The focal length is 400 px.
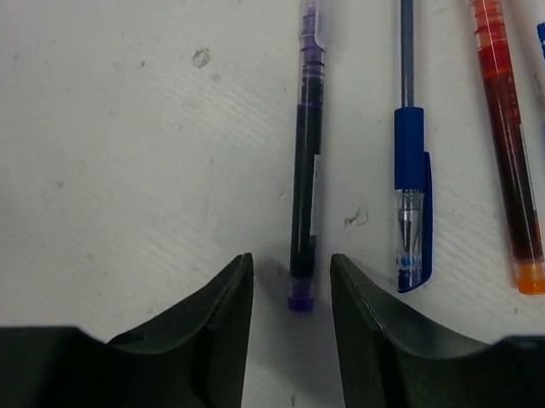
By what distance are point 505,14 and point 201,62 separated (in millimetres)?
115

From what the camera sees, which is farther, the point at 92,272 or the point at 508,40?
the point at 92,272

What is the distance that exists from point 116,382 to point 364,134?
0.412ft

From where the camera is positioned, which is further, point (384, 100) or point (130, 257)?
point (130, 257)

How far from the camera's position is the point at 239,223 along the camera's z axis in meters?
0.160

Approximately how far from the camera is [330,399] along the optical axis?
152 mm

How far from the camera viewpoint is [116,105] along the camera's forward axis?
17.1 centimetres

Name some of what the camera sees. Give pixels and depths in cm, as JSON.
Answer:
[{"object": "blue pen", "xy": [411, 151], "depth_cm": 13.7}, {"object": "orange-red pen", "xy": [506, 130], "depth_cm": 12.9}]

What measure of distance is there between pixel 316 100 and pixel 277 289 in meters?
0.074

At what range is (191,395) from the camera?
61 millimetres

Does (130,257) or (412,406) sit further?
(130,257)

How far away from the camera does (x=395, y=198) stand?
0.145 m

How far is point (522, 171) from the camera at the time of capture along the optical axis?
12.8 centimetres

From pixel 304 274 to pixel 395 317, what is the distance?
0.064m

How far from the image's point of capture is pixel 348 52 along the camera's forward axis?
15.0 cm

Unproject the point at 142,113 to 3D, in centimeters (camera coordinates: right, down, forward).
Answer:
(-5.4, -3.8, 16.9)

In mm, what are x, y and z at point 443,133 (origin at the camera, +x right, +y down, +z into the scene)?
(62, -26, 142)

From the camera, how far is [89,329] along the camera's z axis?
6.85 inches
